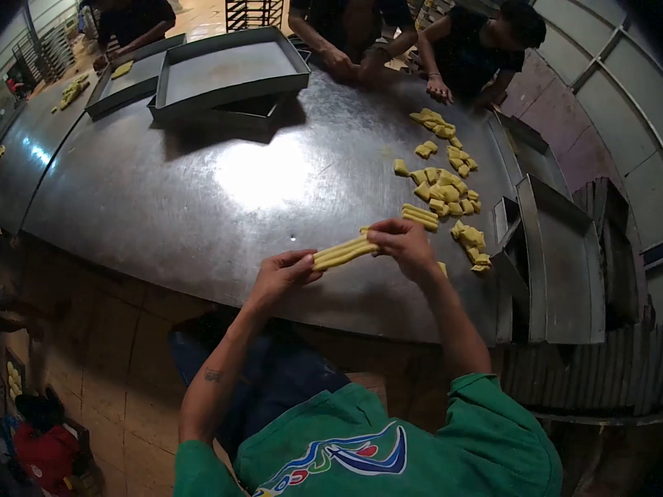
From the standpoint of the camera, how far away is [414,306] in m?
0.512

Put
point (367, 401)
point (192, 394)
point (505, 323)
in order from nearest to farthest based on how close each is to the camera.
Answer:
point (192, 394) → point (367, 401) → point (505, 323)

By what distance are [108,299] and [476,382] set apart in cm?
174.1

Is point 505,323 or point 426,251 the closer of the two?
point 426,251

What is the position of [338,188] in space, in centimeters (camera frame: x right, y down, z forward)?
(1.8, -14.0, 58.1)

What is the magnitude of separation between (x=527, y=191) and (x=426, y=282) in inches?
15.86

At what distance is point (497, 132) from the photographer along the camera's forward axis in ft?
2.705

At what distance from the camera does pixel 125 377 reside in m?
1.087

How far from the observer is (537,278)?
414 mm

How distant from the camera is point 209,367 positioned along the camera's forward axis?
0.316 m

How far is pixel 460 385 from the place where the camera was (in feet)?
0.977

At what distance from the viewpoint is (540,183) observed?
18.47 inches

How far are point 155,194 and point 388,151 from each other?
1.992 ft

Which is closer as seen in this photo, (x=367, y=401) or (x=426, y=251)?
(x=426, y=251)

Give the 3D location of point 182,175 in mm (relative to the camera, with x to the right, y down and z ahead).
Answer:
(-356, -179, 520)

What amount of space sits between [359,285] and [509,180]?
26.71 inches

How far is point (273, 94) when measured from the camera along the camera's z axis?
1.863 ft

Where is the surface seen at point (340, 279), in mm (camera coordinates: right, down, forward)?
(19, 62, 504)

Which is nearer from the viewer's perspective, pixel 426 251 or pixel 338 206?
pixel 426 251

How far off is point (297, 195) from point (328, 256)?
0.194 metres

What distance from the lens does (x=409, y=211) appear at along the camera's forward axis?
572 millimetres

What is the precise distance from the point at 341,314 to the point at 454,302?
0.712ft

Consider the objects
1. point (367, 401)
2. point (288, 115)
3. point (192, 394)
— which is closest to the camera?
point (192, 394)
